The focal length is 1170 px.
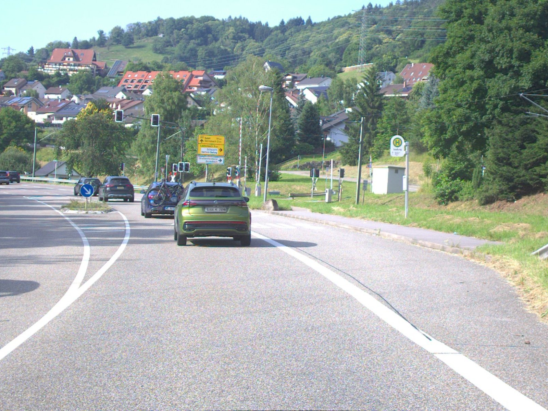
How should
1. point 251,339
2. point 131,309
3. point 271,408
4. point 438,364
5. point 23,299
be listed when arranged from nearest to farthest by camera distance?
1. point 271,408
2. point 438,364
3. point 251,339
4. point 131,309
5. point 23,299

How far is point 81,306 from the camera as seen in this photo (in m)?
14.5

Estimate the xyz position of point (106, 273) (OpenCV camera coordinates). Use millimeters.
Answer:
(-2721, 1088, 19043)

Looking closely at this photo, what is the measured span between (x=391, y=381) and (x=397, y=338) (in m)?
2.68

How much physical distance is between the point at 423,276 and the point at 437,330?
690 centimetres

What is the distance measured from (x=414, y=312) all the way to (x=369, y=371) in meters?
4.61

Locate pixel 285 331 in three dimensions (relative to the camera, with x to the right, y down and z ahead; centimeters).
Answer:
(12, 129, 1214)

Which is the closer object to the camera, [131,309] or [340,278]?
[131,309]

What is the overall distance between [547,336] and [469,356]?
1803 mm

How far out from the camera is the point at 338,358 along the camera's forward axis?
10.3 meters

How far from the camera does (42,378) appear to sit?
30.4 ft

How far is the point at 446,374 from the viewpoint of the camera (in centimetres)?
947

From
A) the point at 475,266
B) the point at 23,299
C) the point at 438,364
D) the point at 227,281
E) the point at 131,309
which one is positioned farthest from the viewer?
the point at 475,266

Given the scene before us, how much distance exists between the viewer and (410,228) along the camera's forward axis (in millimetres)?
36631

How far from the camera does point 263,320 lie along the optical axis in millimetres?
13124

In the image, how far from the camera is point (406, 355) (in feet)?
34.3

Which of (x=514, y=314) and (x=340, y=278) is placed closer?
(x=514, y=314)

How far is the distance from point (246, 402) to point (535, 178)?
73366 mm

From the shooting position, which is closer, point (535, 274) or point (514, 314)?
point (514, 314)

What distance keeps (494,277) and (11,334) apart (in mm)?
9940

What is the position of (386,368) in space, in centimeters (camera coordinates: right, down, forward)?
(94, 135, 982)

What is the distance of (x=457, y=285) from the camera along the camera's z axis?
18.0m

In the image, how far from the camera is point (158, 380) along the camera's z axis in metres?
9.20
